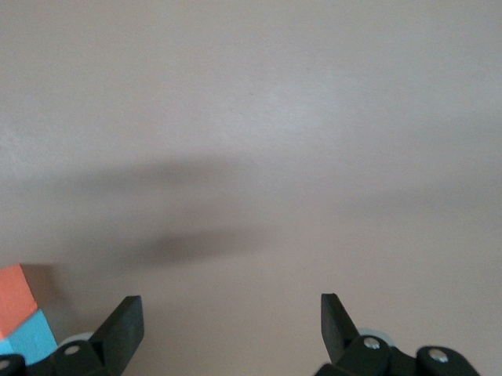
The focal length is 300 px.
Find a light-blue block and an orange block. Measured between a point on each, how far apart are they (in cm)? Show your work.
Light-blue block: at (32, 341), depth ≈ 35.1 cm
Orange block: at (18, 305), depth ≈ 35.0 cm
Gap across the image ≈ 4.5 cm
Depth gap = 35.1 − 35.0 = 0.1 cm
Straight-line distance = √(gap across the image² + depth gap²) = √(4.5² + 0.1²) = 4.5 cm
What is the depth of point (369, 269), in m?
0.402
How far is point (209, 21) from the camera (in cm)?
34.0
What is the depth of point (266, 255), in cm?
38.9
